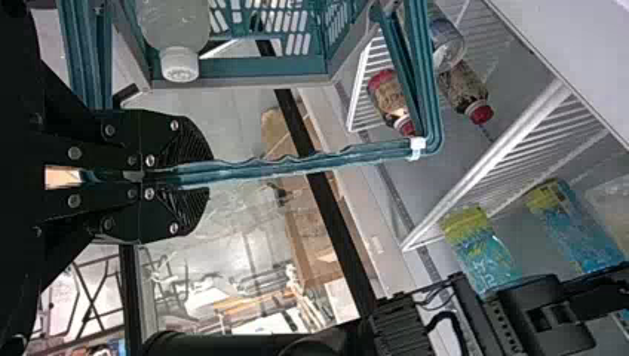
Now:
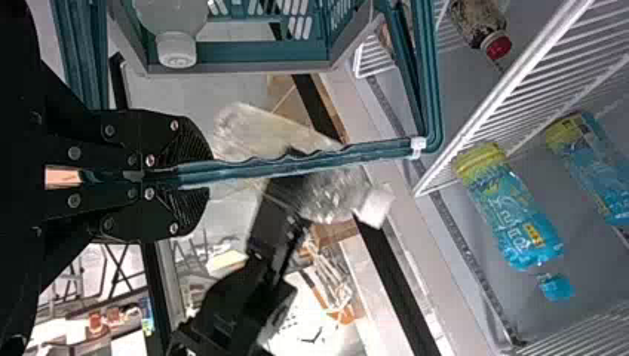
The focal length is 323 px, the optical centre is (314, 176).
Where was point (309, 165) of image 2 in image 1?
moved
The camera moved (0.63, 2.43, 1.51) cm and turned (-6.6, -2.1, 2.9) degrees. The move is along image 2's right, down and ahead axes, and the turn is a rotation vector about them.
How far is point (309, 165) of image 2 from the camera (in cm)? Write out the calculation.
In image 1: it moved, so can't triangulate
Estimated depth ≈ 17.7 cm
